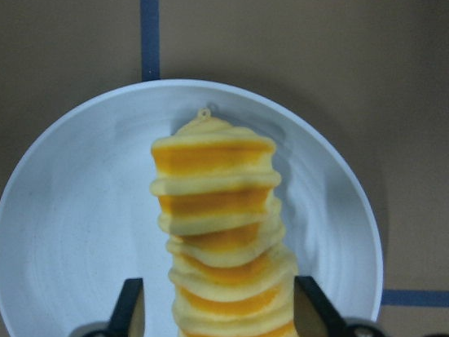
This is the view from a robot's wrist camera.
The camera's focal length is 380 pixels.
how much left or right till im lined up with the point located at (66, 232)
Probably 0.084 meters to the left.
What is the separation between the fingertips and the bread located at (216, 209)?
My estimate: 0.036 meters.
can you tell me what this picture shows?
a yellow and orange ridged thing that looks like a toy pastry or bread sits on a round white plate, with dark gripper fingers on either side of its lower end and a brownish surface with blue lines underneath.
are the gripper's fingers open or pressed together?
open, spread apart
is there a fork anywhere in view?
no, there's no fork in view.
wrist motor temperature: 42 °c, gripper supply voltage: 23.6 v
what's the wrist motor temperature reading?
42 °c
